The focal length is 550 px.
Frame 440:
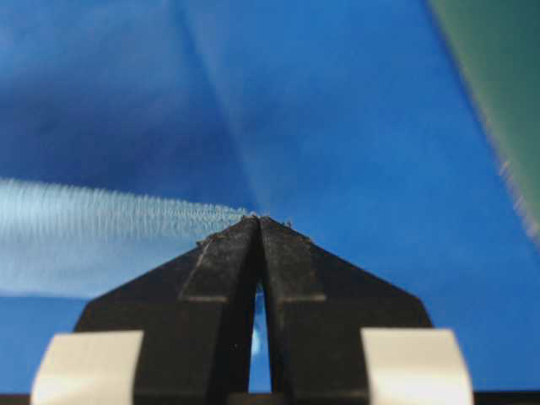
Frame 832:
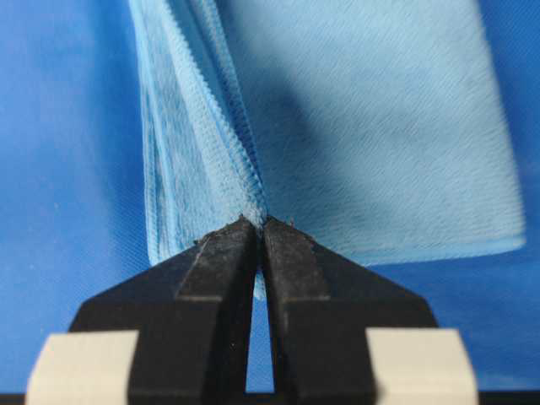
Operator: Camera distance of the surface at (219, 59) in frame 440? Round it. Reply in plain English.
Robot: Its depth is about 0.34 m.
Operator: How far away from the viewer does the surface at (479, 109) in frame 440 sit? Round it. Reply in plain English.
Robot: Its depth is about 0.35 m.
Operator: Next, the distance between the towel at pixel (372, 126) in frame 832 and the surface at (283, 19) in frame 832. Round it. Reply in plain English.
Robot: Roughly 0.05 m in a straight line.
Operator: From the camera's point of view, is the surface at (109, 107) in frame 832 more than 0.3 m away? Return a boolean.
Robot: False
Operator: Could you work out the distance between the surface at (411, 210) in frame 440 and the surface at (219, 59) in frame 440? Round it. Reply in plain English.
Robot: Somewhere around 0.15 m.
